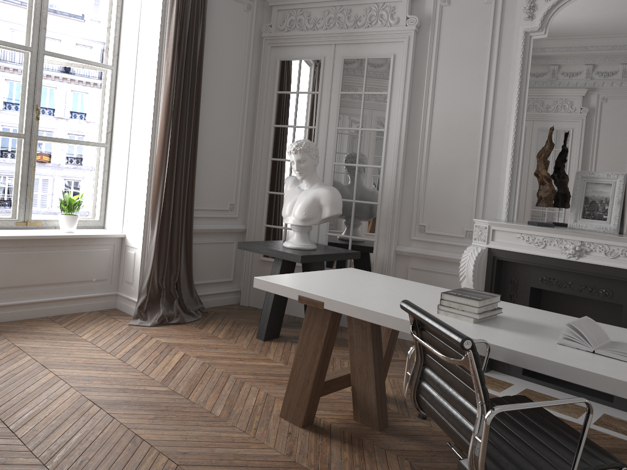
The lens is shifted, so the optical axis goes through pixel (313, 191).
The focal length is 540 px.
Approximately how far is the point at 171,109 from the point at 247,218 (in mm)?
1446

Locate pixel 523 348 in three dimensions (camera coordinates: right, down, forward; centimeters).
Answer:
(82, 61, 210)

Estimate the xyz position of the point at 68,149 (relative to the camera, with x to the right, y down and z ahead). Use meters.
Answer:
(-3.42, -0.59, 7.57)

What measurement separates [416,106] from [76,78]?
5.11 m

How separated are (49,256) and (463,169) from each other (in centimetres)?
355

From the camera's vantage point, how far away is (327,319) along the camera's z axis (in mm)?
2808

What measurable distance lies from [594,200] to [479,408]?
2.88 metres

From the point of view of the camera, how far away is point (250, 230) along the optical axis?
18.0ft

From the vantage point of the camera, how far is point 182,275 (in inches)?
193

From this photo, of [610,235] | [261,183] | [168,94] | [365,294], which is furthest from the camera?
[261,183]

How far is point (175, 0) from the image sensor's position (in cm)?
467

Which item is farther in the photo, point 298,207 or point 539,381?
point 298,207

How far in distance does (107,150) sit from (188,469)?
3.46 meters

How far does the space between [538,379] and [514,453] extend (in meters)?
2.59

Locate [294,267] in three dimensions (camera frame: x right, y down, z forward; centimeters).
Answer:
(-16, 65, 456)

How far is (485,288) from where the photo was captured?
4077mm

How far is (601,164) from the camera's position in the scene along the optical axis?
12.9 feet

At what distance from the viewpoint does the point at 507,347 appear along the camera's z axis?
6.89 feet

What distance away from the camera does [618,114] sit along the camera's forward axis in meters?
3.87

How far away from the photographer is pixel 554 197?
4143 mm

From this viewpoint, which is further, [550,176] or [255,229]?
[255,229]

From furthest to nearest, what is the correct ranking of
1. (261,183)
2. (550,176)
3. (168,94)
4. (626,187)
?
(261,183) > (168,94) > (550,176) > (626,187)

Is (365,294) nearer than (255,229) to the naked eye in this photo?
Yes
